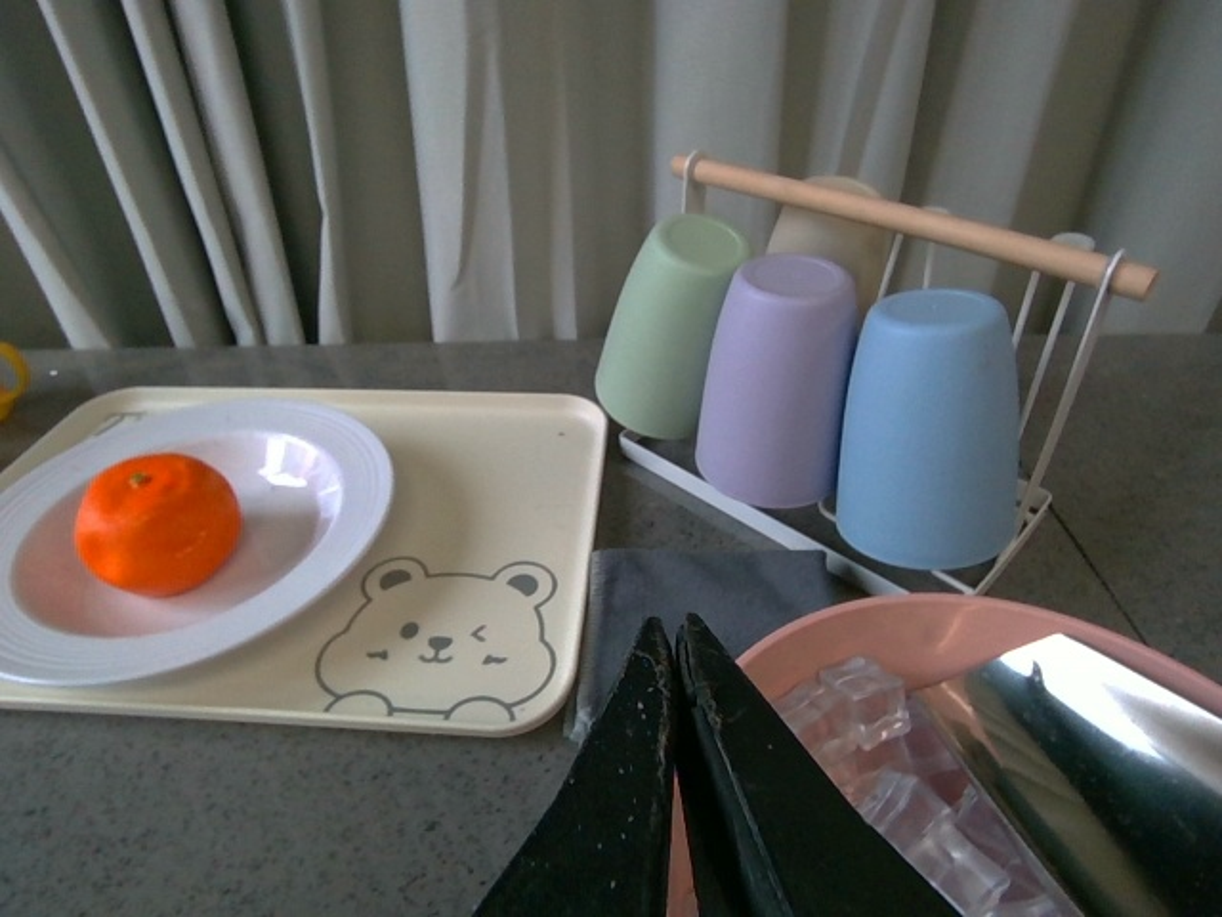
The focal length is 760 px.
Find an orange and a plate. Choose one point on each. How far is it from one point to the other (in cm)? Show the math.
Orange: pixel (159, 516), depth: about 36.8 cm
Plate: pixel (308, 469), depth: about 46.0 cm
Offset across the image: about 4.4 cm
Depth offset = 46.0 - 36.8 = 9.2 cm
Total distance = sqrt(offset across the image^2 + depth offset^2) = sqrt(4.4^2 + 9.2^2) = 10.2 cm
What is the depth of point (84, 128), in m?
0.545
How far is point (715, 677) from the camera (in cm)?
8.4
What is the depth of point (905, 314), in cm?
30.6
